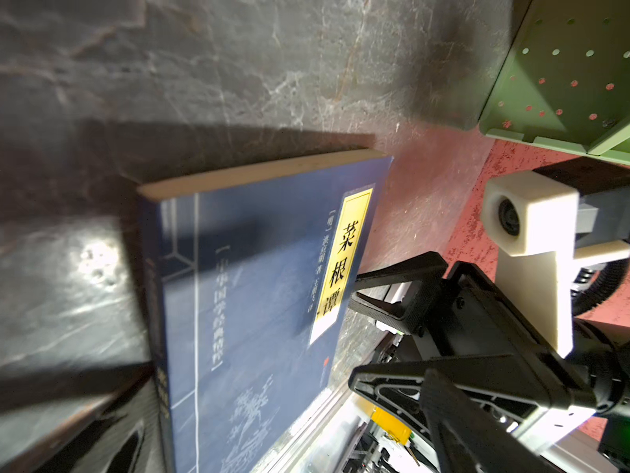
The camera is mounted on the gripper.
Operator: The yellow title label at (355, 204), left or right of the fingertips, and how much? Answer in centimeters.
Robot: I'd say 3.3 centimeters to the right.
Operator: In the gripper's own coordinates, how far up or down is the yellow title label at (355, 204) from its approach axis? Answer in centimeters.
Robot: Go 4.0 centimeters up.
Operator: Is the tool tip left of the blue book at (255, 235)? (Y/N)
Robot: N.
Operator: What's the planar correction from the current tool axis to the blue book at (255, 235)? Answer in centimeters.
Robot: Move the gripper 1.1 centimeters to the left and 5.0 centimeters up.
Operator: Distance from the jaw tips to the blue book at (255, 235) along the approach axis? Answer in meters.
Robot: 0.013 meters in the pointing direction.
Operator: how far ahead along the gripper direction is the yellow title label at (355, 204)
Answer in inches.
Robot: 2.5 inches in the pointing direction.
